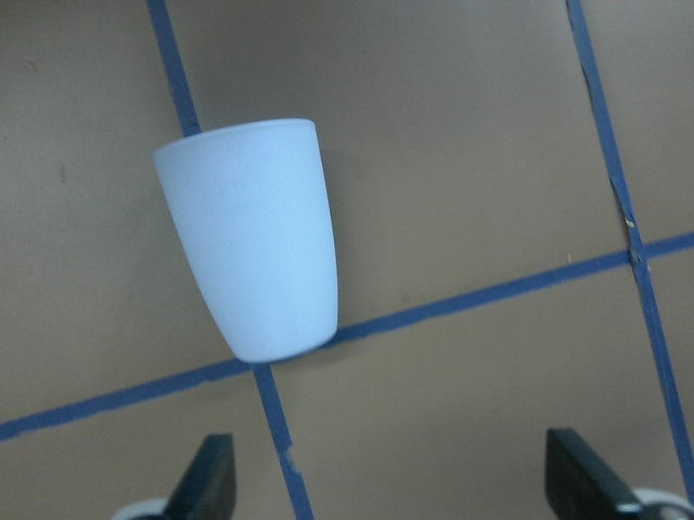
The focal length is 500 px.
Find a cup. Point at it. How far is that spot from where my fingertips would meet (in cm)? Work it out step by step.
Where the fingertips would meet: at (386, 442), depth ≈ 16.0 cm
Cup: at (244, 184), depth ≈ 23.8 cm
Forward = object depth − fingertip depth = 23.8 − 16.0 = 7.8 cm
Right of the fingertips ≈ -6.1 cm
Down from the fingertips ≈ -9.4 cm
Total distance = √(forward² + right² + down²) = √(7.8² + (-6.1)² + (-9.4)²) = 13.7 cm
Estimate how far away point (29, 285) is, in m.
0.293
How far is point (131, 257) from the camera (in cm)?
29.8
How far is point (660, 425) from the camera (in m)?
0.328
